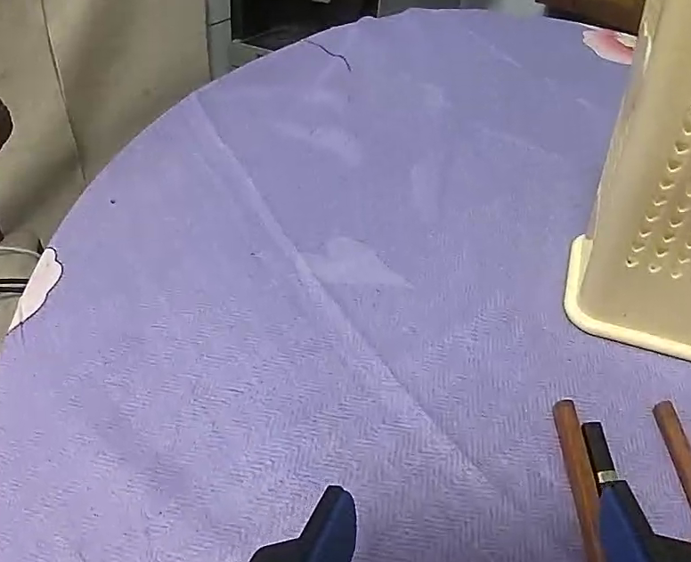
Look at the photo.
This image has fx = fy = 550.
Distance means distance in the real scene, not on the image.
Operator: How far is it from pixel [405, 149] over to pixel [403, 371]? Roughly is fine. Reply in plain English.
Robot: Looks like 150 mm.
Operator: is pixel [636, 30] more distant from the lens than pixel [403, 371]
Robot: yes
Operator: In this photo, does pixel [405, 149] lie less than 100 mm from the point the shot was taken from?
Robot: no
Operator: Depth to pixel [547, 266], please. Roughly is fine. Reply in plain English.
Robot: The camera is 224 mm from pixel [547, 266].
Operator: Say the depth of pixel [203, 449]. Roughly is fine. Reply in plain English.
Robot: Pixel [203, 449] sits about 169 mm away.
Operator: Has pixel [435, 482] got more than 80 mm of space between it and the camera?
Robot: yes
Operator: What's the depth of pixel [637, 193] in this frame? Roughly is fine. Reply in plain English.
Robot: I'd say 154 mm.
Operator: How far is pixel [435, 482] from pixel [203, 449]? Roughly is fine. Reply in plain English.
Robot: That's roughly 76 mm.
